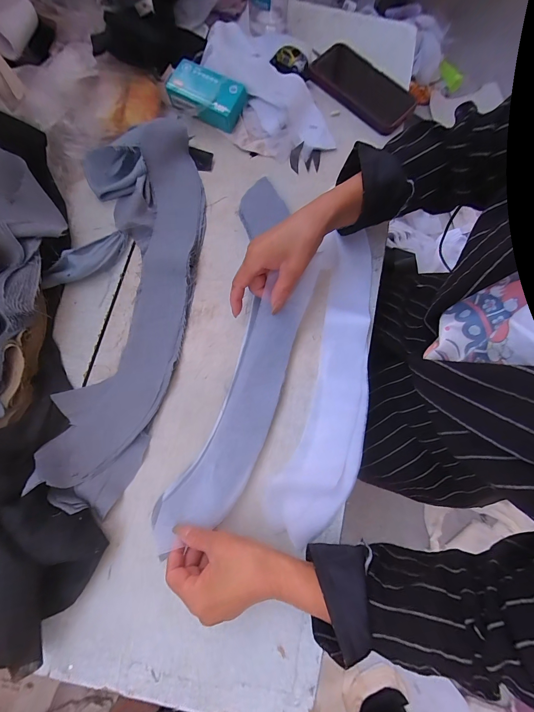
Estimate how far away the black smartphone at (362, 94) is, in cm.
47.0
